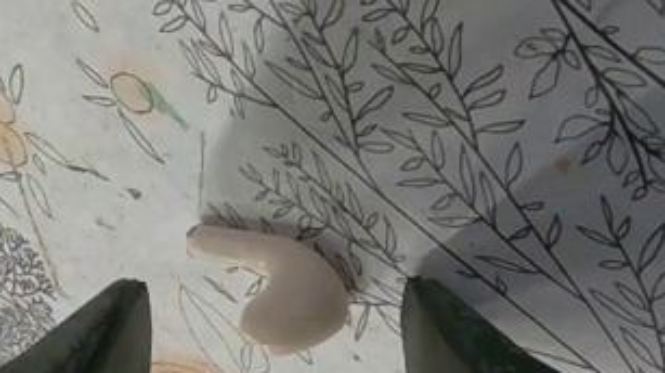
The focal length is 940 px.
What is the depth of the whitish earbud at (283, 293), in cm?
16.0
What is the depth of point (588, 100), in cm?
11.5
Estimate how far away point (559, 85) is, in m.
0.116
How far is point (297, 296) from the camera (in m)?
0.154
